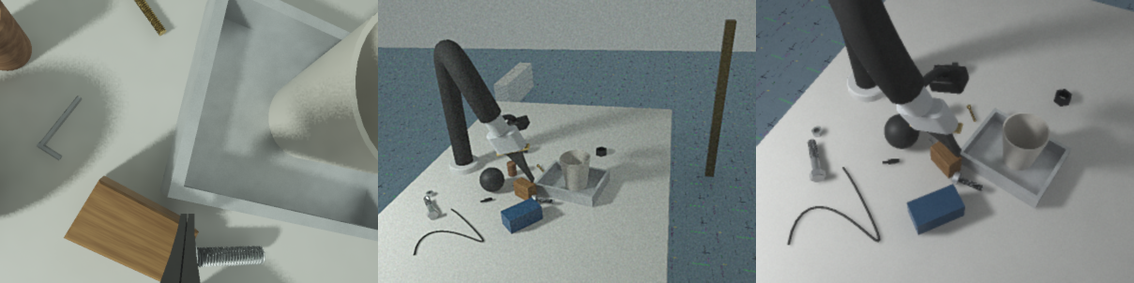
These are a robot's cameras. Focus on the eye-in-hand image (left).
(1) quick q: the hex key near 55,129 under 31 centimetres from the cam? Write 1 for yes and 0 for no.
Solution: 1
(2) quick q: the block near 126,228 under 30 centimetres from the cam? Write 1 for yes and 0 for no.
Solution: 1
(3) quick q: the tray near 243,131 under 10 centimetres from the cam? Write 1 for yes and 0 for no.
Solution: 0
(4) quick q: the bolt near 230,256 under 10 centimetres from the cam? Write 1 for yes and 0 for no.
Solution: 0
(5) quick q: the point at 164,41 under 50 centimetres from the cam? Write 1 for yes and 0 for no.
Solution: 1
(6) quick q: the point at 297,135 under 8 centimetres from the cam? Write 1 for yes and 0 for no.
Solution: 0
